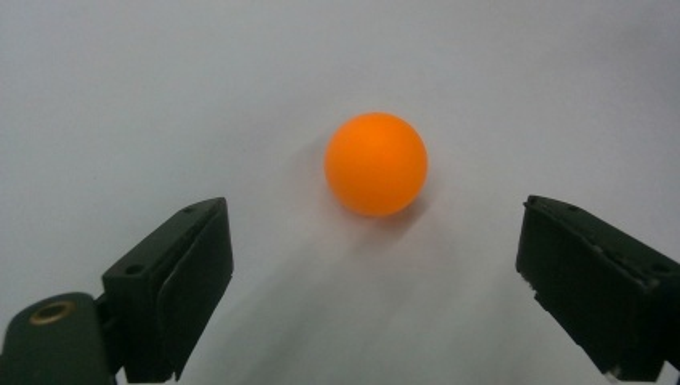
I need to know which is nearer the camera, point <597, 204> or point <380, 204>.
point <380, 204>

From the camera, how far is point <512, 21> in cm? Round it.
23

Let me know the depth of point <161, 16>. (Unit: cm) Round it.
20

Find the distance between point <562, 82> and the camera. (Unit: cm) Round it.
20

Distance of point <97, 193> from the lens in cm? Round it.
14

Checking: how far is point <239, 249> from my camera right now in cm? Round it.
14

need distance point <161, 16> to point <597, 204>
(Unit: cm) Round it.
25

